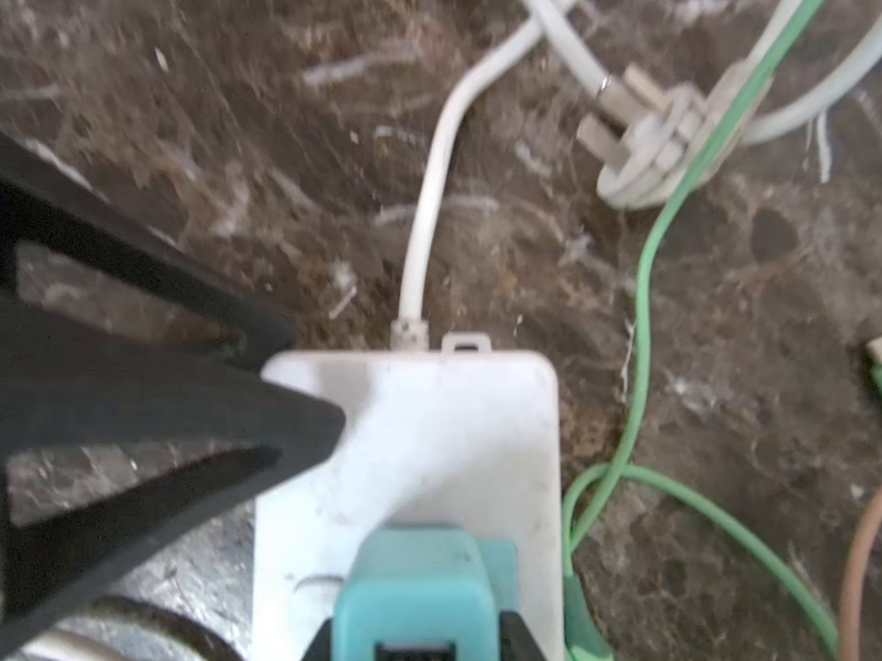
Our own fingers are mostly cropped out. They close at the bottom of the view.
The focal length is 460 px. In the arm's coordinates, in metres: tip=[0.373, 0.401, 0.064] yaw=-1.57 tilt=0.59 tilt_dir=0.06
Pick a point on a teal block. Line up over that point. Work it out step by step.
Teal block: pixel (417, 610)
Spot straight below the gripper: (417, 638)
Error right in the picture ≈ 0.001 m
Error up in the picture ≈ 0.014 m
Picture right, in the arm's axes = (cos(yaw), sin(yaw)) = (cos(-1.57), sin(-1.57)) = (0.001, -1.000)
Picture up, in the arm's axes = (-sin(yaw), cos(yaw)) = (1.000, 0.001)
Move = error right · picture right + error up · picture up = 0.001 · (0.001, -1.000) + 0.014 · (1.000, 0.001) = (0.014, -0.001) m
Goal = tip + move = (0.373, 0.401) + (0.014, -0.001) = (0.387, 0.400) m
Length of the move = √(0.014² + (-0.001)²) = 0.014 m
Lined up before the move (within 0.02 m)? 0.014 < 0.02, so yes
